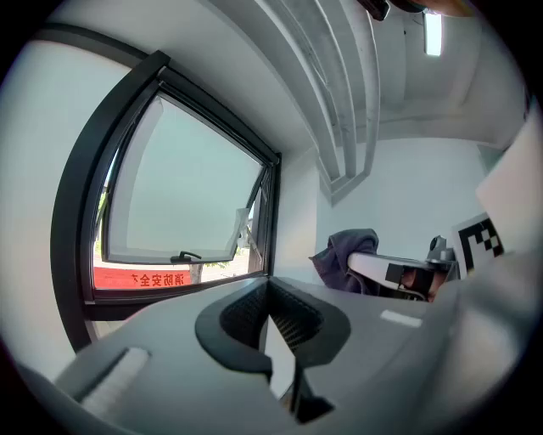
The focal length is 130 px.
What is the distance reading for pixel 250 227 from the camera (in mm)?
977

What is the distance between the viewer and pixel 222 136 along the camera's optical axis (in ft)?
2.081

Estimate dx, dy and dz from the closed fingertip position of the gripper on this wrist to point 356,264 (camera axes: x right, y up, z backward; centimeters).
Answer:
(9.8, -0.7, -2.5)

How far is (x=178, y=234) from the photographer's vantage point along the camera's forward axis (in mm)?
602

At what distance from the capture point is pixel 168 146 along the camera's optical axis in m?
0.452

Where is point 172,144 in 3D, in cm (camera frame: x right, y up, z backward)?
(-45.4, 33.0, -46.5)

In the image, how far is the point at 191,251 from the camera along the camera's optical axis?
678 mm

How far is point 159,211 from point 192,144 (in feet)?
1.207

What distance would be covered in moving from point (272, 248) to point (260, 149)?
0.627m

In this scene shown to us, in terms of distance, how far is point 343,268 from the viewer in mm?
151

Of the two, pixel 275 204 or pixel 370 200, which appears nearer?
pixel 275 204

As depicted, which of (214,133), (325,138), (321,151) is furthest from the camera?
(321,151)

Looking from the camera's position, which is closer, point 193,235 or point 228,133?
point 228,133

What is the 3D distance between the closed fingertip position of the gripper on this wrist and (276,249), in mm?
723

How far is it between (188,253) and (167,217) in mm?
239

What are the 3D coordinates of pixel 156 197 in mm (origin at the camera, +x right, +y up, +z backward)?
(-528, 85, -476)

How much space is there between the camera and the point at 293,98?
1.662 ft

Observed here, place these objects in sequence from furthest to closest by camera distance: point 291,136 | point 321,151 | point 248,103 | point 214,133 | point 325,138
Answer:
point 321,151 → point 325,138 → point 291,136 → point 214,133 → point 248,103

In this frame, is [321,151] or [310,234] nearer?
[310,234]

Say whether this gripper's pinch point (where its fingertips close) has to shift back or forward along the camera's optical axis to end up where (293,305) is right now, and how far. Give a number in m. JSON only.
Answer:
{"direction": "back", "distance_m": 0.036}

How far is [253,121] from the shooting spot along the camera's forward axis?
647 millimetres

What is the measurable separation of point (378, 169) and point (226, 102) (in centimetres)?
193.2

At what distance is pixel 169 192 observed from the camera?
1.703 ft

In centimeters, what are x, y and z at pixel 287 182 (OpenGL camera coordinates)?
(11.6, 23.5, -87.1)

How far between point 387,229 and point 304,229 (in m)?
1.327

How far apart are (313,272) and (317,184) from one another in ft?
1.682

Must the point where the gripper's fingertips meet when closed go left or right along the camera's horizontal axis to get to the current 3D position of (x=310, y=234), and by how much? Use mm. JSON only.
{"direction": "right", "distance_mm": 218}
